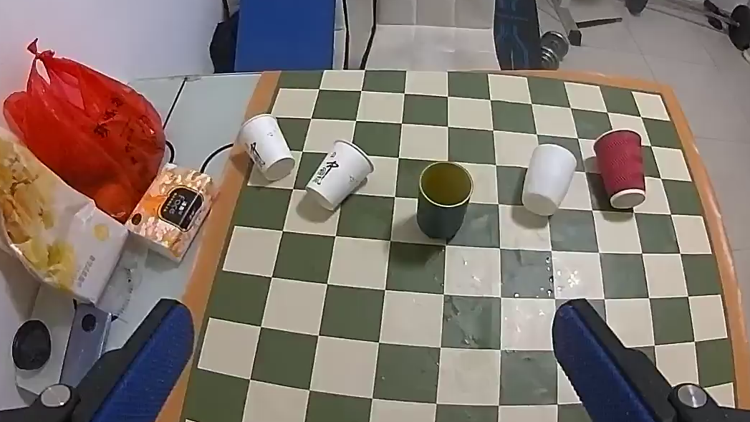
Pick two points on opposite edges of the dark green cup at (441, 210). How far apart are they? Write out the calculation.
Physical size ≈ 11.0 cm
Opposite edges: (436, 238), (450, 161)
Apparent size = √((450 − 436)² + (238 − 161)²) = 78 px
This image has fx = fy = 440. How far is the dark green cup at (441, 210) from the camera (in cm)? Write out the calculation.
Depth = focal length × physical size ÷ apparent size = 440 × 11.0 ÷ 78 = 62.1 cm
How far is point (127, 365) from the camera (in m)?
0.082
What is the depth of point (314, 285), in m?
0.592
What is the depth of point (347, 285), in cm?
59.2
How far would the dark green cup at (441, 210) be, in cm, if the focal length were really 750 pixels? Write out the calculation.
Depth = focal length × physical size ÷ apparent size = 750 × 11.0 ÷ 78 = 105.8 cm
